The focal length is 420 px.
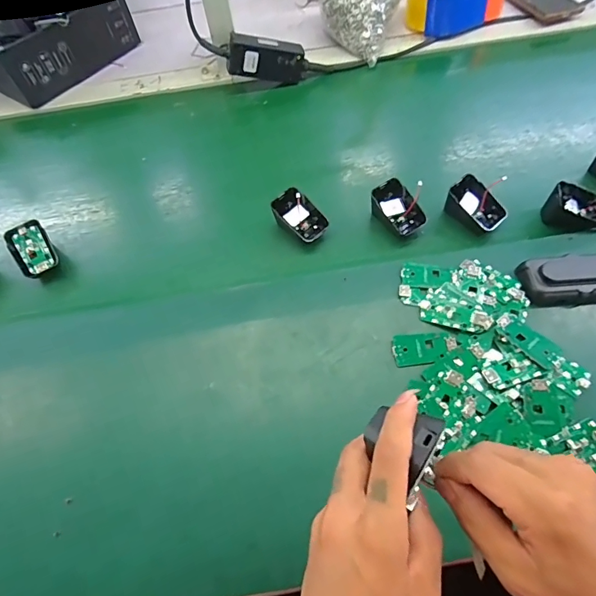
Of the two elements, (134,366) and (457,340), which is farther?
(134,366)

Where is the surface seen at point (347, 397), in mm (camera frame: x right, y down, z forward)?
(50, 101, 420)

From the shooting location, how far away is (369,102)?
2.419 feet

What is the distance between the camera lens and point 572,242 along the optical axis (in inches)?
19.02

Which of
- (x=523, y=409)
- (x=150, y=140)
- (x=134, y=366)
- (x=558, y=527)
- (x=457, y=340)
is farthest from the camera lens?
(x=150, y=140)

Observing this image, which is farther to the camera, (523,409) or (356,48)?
(356,48)

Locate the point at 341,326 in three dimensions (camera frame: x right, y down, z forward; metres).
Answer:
(0.047, 0.031, 0.450)

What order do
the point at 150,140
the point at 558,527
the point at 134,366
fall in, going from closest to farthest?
the point at 558,527 < the point at 134,366 < the point at 150,140

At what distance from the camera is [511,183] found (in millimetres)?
545

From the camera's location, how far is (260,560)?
0.38m

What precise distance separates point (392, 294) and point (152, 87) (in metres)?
0.54

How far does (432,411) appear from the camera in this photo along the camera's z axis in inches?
15.51

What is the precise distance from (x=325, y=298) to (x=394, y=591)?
30.0 cm

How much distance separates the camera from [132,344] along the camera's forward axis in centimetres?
49.1

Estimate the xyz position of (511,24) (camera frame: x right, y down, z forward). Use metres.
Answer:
(0.355, -0.454, 0.689)

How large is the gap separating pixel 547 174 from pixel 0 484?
71.5 cm

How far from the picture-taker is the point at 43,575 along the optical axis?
35.9 cm

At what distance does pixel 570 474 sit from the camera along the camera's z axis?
21.0 cm

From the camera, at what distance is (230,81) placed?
70.0 cm

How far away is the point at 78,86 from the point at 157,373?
0.55 m

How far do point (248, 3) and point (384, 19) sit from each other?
0.928ft

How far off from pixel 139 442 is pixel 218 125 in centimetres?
50.1

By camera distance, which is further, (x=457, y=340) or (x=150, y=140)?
(x=150, y=140)
